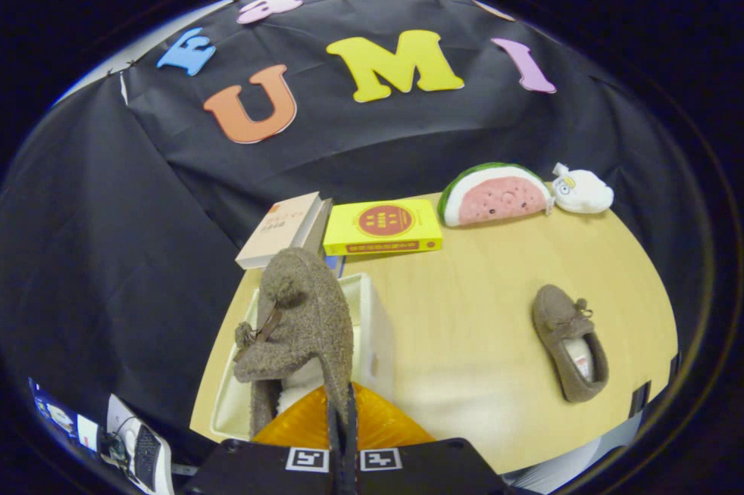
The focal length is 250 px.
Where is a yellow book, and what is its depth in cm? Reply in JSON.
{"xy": [382, 225], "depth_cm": 54.9}
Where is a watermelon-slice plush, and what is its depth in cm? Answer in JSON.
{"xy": [496, 191], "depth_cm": 44.9}
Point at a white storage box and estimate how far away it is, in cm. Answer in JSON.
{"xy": [368, 316], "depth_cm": 26.8}
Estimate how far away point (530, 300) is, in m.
0.35
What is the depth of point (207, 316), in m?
0.89
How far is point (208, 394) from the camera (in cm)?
40.0
